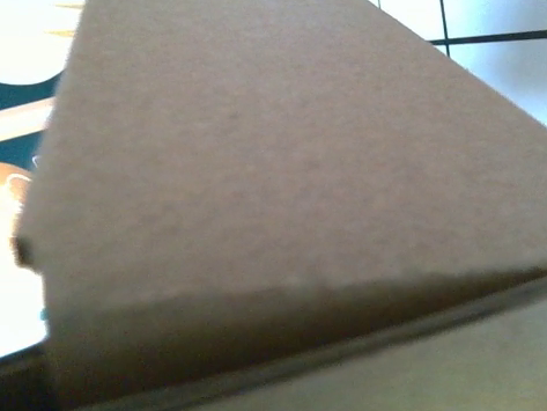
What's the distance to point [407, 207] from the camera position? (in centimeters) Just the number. 5.7
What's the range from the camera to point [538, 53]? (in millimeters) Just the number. 213
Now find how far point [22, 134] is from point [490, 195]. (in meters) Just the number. 0.747
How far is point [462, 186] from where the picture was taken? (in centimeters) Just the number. 6.0
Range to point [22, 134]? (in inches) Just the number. 26.9
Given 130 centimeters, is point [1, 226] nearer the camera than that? yes
